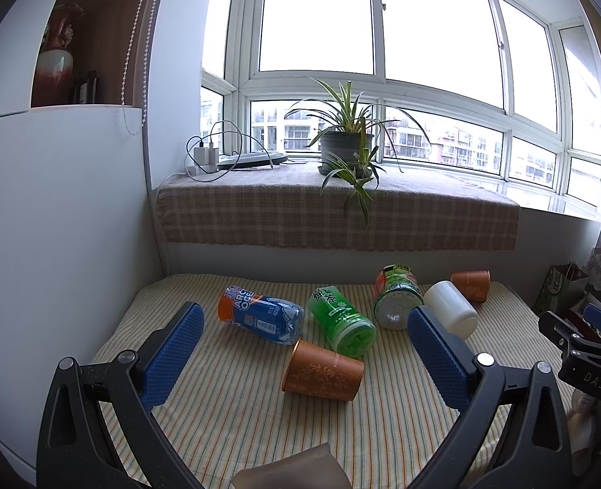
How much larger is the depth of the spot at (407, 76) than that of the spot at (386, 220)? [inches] 19.8 inches
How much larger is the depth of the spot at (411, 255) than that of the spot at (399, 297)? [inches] 6.8 inches
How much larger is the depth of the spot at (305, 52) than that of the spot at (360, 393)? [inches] 27.5 inches
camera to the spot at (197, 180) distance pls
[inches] 22.2 inches
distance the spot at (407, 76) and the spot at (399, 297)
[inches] 48.5 inches
